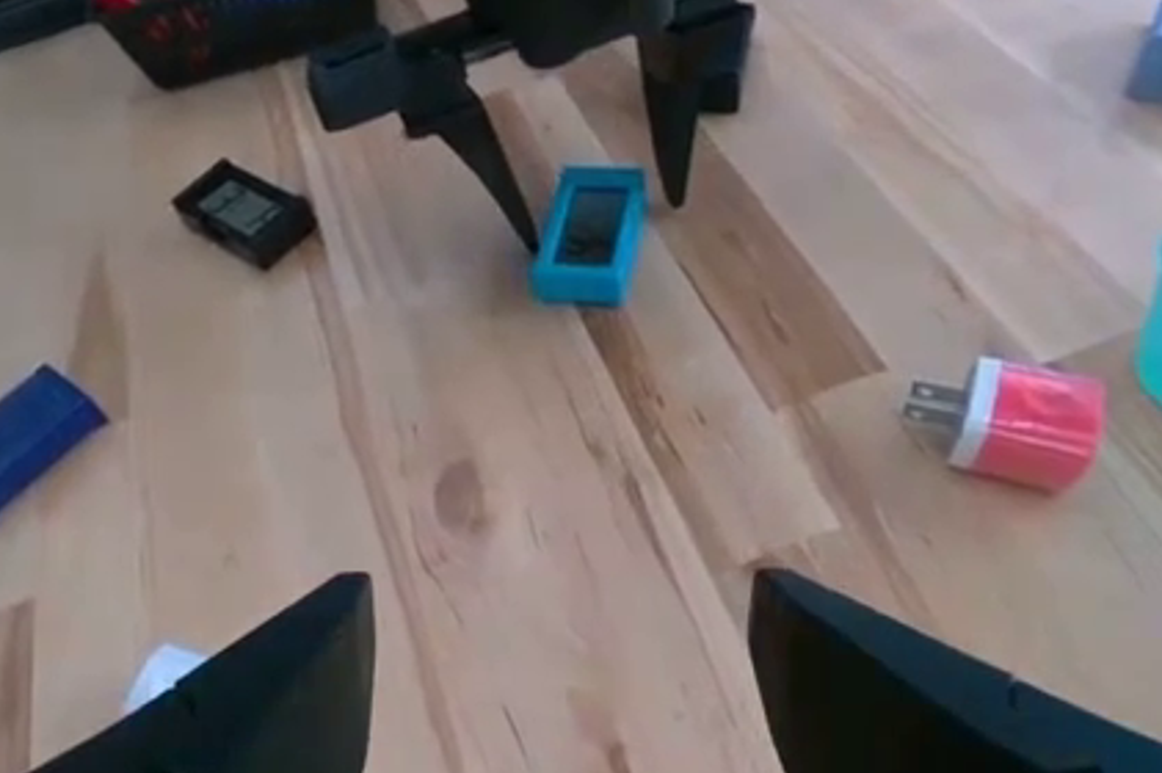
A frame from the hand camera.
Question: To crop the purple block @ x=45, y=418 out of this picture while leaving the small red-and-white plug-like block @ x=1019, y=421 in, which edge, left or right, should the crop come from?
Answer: left

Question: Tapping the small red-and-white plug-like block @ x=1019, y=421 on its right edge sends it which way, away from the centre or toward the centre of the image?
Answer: toward the centre

